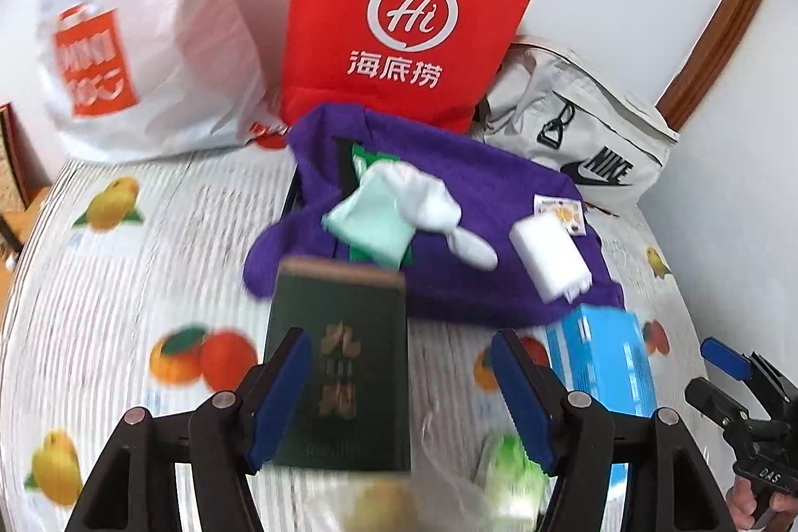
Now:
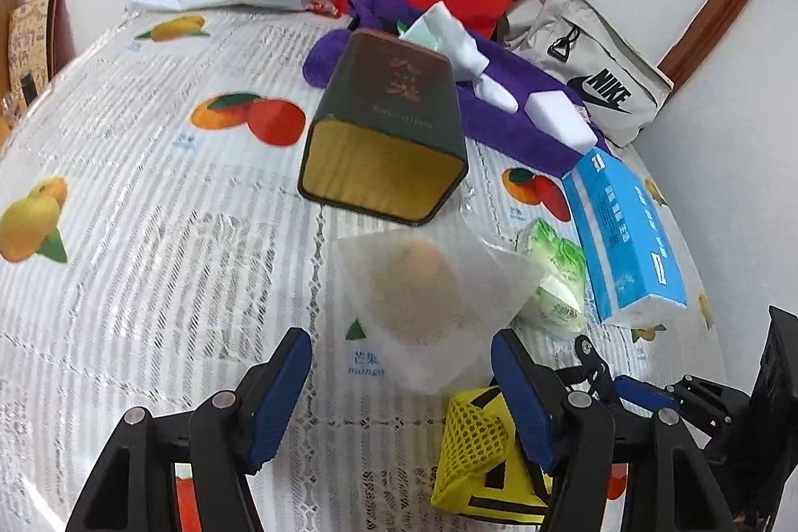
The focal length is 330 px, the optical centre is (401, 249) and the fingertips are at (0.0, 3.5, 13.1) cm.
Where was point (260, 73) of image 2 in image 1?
[202, 283]
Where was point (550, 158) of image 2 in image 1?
[534, 313]
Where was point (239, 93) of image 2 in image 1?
[186, 327]
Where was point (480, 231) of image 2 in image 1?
[442, 458]
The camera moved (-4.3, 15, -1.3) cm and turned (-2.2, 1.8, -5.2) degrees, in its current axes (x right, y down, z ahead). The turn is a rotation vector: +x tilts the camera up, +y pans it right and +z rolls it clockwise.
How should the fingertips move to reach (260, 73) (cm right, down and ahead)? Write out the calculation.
Match in image 1: (202, 283)
Lens distortion: too large to triangulate
Depth ~ 22.5 cm
Right of the camera ~ -11.6 cm
Down from the camera ~ -14.4 cm
Offset = (right, down, depth) - fingertips = (-11.6, -14.4, 22.5) - (0.0, 3.5, 13.1) = (-11.6, -17.9, 9.4) cm
Between the fingers? no
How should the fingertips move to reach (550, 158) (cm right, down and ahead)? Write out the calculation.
Match in image 1: (534, 313)
Lens distortion: too large to triangulate
Depth ~ 28.8 cm
Right of the camera ~ 14.4 cm
Down from the camera ~ -8.8 cm
Offset = (right, down, depth) - fingertips = (14.4, -8.8, 28.8) - (0.0, 3.5, 13.1) = (14.4, -12.3, 15.7) cm
Between the fingers? no
